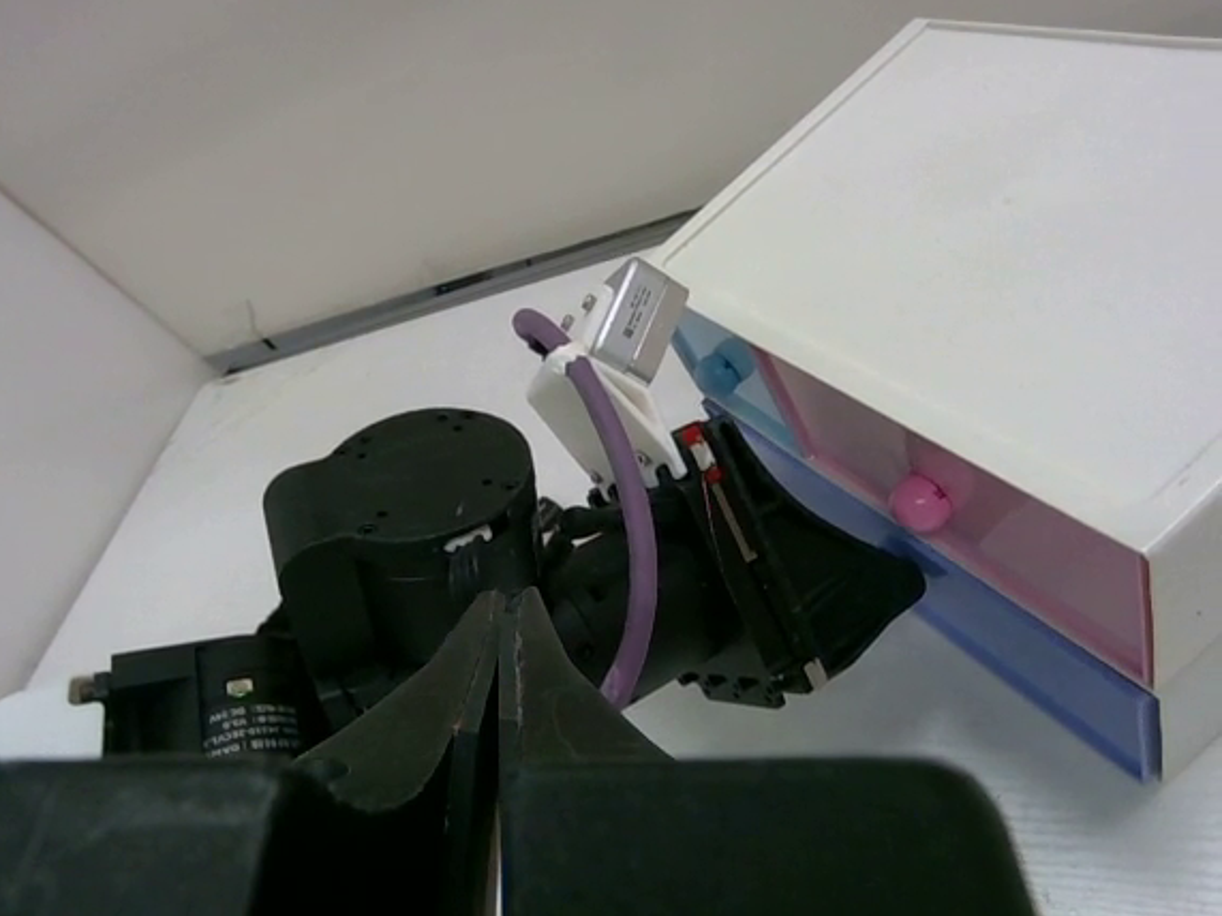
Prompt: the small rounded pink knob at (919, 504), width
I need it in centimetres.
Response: 1.9 centimetres

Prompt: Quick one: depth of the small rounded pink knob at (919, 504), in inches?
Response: 10.6 inches

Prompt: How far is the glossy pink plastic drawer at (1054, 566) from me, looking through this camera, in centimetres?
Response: 23.7 centimetres

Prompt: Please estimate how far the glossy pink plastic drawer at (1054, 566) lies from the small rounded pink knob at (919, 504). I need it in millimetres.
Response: 44 millimetres

